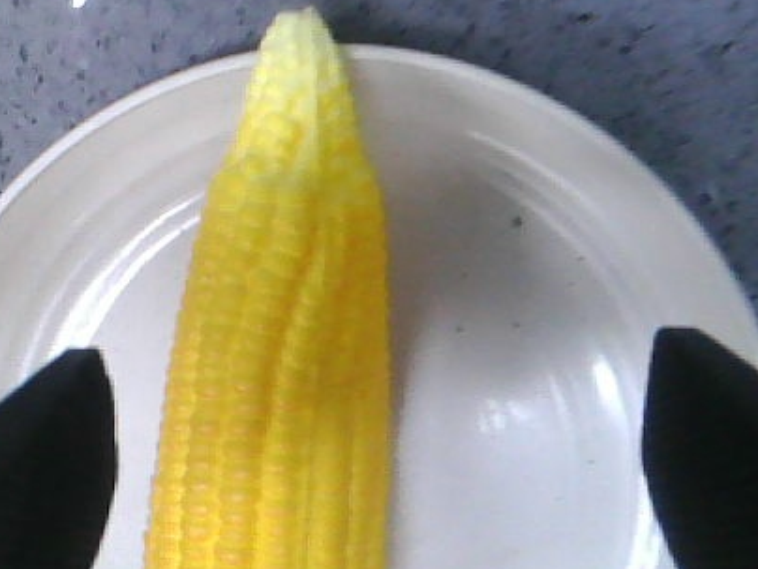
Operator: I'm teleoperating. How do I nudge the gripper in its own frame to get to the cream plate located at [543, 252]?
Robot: right: 0.038 metres; down: 0.025 metres; forward: 0.088 metres
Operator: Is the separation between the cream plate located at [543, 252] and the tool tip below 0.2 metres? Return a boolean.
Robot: true
